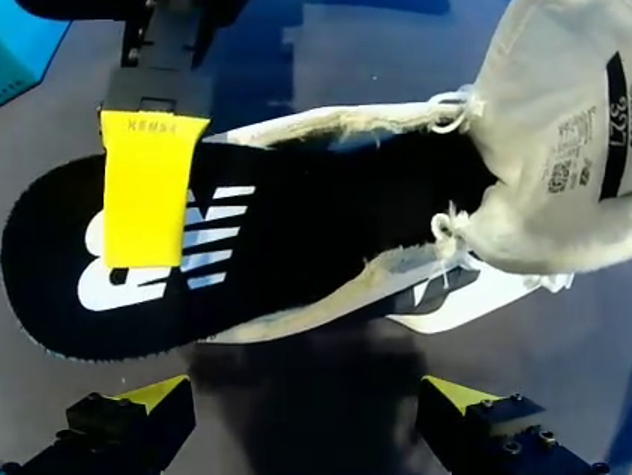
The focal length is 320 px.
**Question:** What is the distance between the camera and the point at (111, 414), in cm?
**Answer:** 6.0

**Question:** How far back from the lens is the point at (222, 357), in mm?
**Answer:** 168

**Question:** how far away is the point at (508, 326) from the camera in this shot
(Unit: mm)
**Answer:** 178

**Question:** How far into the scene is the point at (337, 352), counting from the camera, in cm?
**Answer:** 17.1

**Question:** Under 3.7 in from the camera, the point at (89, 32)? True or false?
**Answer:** false

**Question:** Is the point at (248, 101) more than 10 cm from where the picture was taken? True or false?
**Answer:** true

